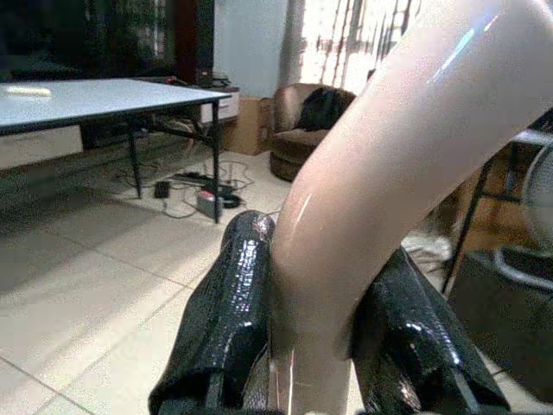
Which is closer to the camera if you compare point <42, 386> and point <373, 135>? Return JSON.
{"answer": "point <373, 135>"}
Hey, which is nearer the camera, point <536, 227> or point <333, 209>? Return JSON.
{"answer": "point <333, 209>"}
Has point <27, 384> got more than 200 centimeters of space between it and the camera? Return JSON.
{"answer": false}
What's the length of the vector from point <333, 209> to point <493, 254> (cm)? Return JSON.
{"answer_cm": 120.2}
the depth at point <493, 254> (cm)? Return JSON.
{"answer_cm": 106.0}
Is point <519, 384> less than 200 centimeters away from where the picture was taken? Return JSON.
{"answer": true}
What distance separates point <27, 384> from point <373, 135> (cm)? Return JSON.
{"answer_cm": 114.2}
